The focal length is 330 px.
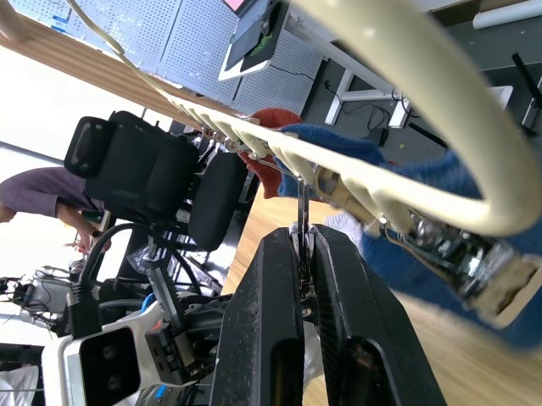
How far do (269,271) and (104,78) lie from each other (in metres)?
0.433

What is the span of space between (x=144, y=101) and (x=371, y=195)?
1.383ft

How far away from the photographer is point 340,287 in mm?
69

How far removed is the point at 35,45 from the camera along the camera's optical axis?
1.288 ft

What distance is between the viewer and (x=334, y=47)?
3.830ft

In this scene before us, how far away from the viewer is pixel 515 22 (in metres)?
1.068

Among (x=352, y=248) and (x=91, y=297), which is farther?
(x=91, y=297)

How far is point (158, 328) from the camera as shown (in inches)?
7.95

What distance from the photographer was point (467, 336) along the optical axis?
12.76 inches

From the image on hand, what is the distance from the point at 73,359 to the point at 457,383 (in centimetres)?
33.7

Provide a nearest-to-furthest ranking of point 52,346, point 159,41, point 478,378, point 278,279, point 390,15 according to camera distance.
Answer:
point 390,15 < point 278,279 < point 52,346 < point 478,378 < point 159,41

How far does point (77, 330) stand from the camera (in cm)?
18.7

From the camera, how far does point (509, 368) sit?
0.290 meters

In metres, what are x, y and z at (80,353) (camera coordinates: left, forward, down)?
(0.102, 0.175, 0.080)

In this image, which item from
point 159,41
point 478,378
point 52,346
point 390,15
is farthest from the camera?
point 159,41

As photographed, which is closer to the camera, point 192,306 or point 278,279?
point 278,279

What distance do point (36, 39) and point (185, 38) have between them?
130.7cm

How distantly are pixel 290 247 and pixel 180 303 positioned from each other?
14.9 cm

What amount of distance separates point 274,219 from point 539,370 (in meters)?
0.439

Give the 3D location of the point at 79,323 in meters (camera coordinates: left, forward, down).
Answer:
(0.110, 0.189, 0.069)

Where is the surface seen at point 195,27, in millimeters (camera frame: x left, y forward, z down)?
(359, 1554, -835)

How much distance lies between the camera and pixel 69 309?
0.192 metres

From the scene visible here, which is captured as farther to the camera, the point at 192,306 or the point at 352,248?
the point at 192,306
